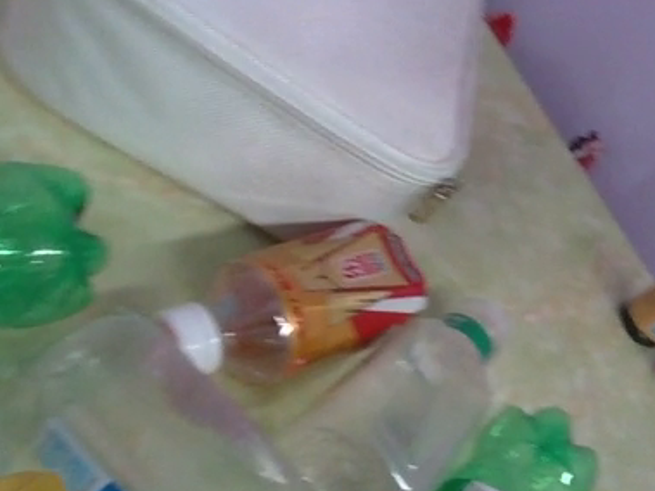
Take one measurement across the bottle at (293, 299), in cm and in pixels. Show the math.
True span ~ 5.3 cm
Endpoints: (271, 247), (319, 358)
Span in pixels = sqrt((319 - 271)**2 + (358 - 247)**2) = 121 px
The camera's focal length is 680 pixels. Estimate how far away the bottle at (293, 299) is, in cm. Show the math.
Depth = focal length * true span / span in pixels = 680 * 5.3 / 121 = 29.8 cm
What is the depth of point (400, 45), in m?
0.385
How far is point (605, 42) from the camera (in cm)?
69.8
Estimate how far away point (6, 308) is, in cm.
23.6
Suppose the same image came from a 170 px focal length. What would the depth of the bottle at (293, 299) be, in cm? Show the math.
Depth = focal length * true span / span in pixels = 170 * 5.3 / 121 = 7.4 cm
